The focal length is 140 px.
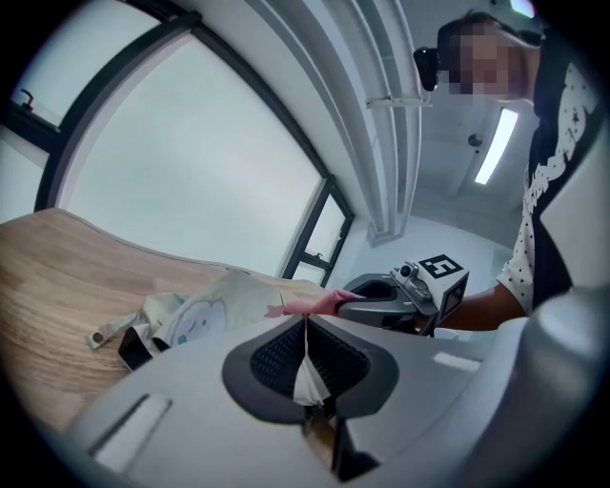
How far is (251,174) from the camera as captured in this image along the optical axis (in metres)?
0.839

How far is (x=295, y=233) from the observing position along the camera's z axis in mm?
1328

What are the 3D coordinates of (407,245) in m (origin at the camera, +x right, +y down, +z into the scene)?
(1.837, 0.031, 2.236)

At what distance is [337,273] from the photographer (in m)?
1.913

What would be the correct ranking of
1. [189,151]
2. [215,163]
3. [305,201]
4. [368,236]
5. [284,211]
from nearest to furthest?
[189,151] < [215,163] < [284,211] < [305,201] < [368,236]

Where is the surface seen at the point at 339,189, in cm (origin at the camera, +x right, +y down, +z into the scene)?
(40.4, -61.2, 153.3)

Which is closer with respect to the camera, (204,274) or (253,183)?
(204,274)

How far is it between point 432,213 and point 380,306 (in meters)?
3.085

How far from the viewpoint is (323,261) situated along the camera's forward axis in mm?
1764

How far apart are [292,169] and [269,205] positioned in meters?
0.352

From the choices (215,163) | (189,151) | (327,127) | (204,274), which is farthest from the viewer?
(327,127)

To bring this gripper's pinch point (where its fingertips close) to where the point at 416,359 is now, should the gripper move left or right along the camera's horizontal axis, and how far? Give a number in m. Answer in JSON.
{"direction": "right", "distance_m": 0.042}

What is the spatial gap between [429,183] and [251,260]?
325.2cm

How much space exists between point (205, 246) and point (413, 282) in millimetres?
940

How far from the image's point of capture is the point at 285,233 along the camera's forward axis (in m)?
1.233

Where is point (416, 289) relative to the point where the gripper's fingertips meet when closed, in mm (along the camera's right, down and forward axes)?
(144, 8, 50)

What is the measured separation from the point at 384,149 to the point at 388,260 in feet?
6.344

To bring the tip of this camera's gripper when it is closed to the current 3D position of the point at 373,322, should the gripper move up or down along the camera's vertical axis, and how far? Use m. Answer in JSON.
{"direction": "down", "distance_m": 0.044}

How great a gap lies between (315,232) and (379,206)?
1074 mm

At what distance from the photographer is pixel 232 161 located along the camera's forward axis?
2.364ft

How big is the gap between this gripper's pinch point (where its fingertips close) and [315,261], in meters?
1.533

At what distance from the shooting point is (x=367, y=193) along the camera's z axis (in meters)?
1.516

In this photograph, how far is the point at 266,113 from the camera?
29.29 inches

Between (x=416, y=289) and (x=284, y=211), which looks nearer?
(x=416, y=289)

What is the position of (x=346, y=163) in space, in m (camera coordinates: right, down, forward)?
(0.358, -0.674, 1.092)

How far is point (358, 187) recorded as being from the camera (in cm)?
133.2

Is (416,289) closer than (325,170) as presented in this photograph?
Yes
